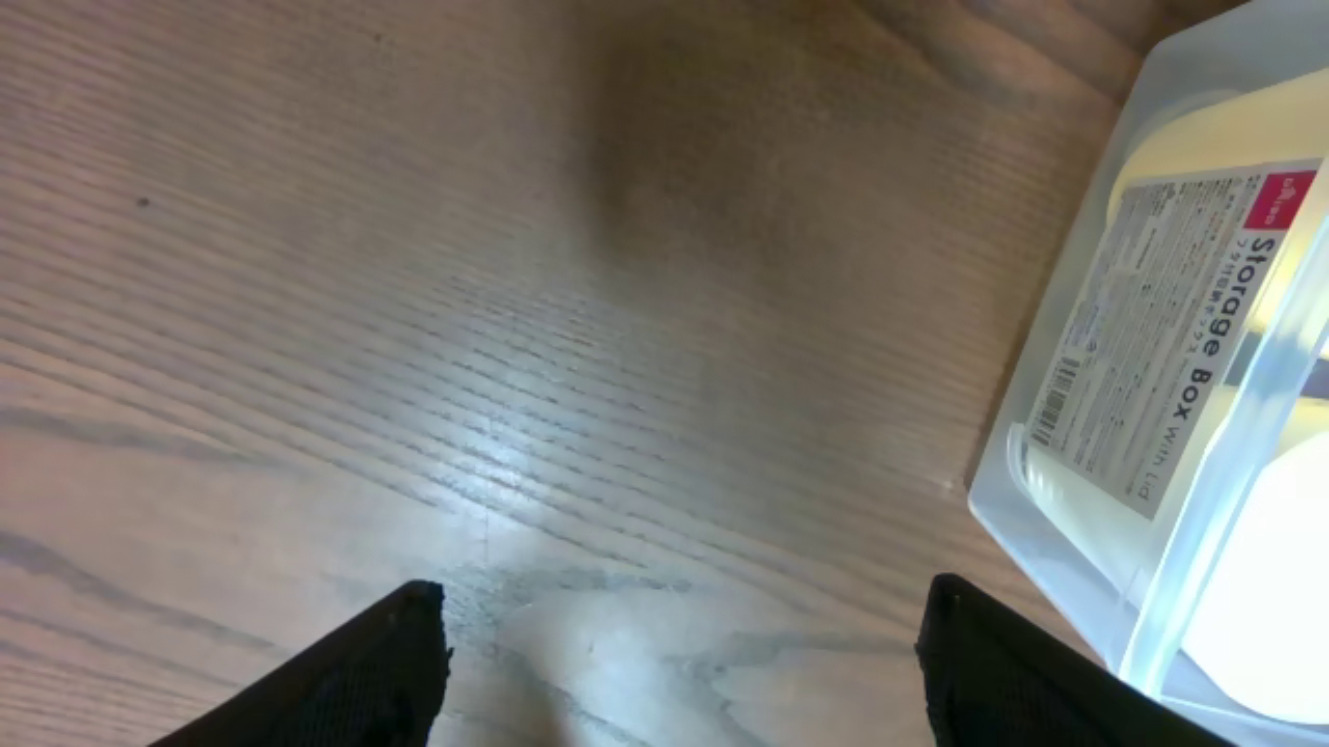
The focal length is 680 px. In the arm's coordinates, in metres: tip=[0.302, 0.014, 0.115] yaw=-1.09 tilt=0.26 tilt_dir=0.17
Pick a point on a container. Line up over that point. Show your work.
Container: at (1184, 418)
Where the gripper would land: (636, 399)
Error right in the picture ≈ 0.113 m
Error up in the picture ≈ 0.016 m (measured parallel to the ground, though from here the point appears below the landing spot)
Picture right, in the arm's axes = (cos(yaw), sin(yaw)) = (cos(-1.09), sin(-1.09)) = (0.462, -0.887)
Picture up, in the arm's axes = (-sin(yaw), cos(yaw)) = (0.887, 0.462)
Move = error right * picture right + error up * picture up = 0.113 * (0.462, -0.887) + 0.016 * (0.887, 0.462) = (0.066, -0.093) m
Target = tip + move = (0.302, 0.014) + (0.066, -0.093) = (0.368, -0.079) m
Distance to move = sqrt(0.066^2 + (-0.093)^2) = 0.114 m
Lined up before moving (within 0.02 m)? 0.114 >= 0.02, so no
